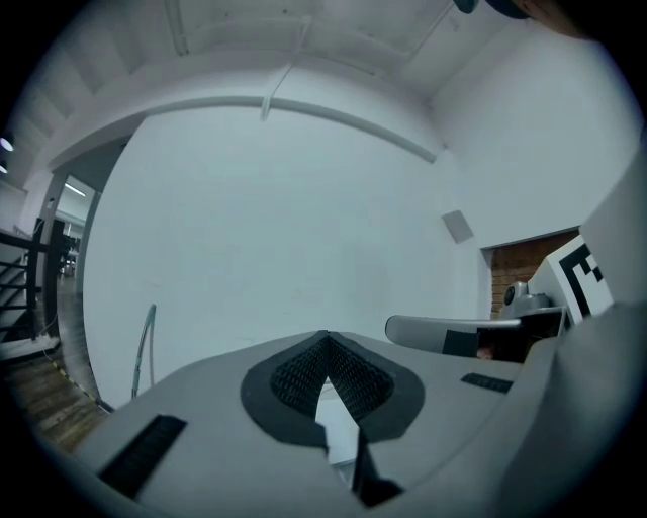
Report the depth value at the surface at x=322, y=175. Report lengths in centimetres.
=> As far as I can tell, the surface at x=322, y=175 is 64.6 centimeters from the camera.
Which object has the greater depth, the surface at x=215, y=227 or the surface at x=437, y=169?
=> Of the surface at x=215, y=227 and the surface at x=437, y=169, the one farther from the camera is the surface at x=437, y=169.
what's the gap in depth from the surface at x=266, y=134 to the surface at x=458, y=238
Report lengths in centimetres.
=> The surface at x=458, y=238 sits deeper in the scene than the surface at x=266, y=134, by 20.8 centimeters.
Which sits in front relative to the camera, the surface at x=416, y=291 or the surface at x=279, y=267?
=> From the camera's viewpoint, the closer of the surface at x=416, y=291 and the surface at x=279, y=267 is the surface at x=279, y=267.
